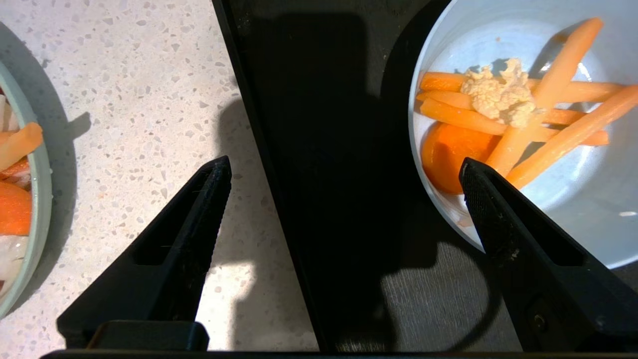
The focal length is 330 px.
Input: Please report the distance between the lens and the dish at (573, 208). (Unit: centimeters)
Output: 15.2 centimeters.
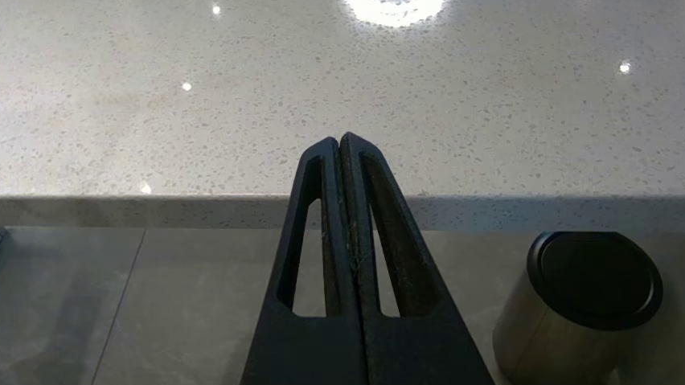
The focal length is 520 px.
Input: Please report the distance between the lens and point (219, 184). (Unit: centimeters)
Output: 34.2 centimeters.
